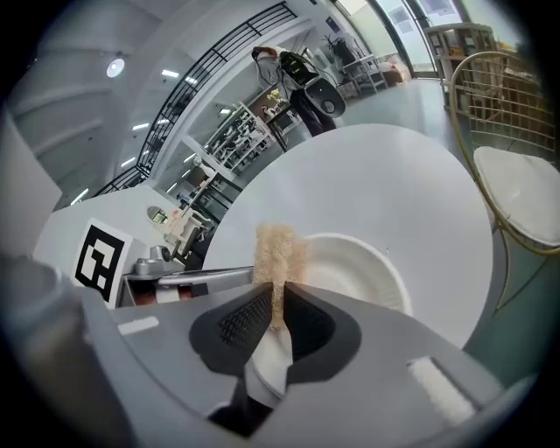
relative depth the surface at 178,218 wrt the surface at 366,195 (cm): 271.0
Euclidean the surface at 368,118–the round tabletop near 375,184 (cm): 219.5
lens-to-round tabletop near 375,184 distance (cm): 14.2
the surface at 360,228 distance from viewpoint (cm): 13.4
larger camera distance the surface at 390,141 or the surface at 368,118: surface at 368,118
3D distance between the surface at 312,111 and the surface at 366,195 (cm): 166.0
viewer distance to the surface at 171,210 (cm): 305.5
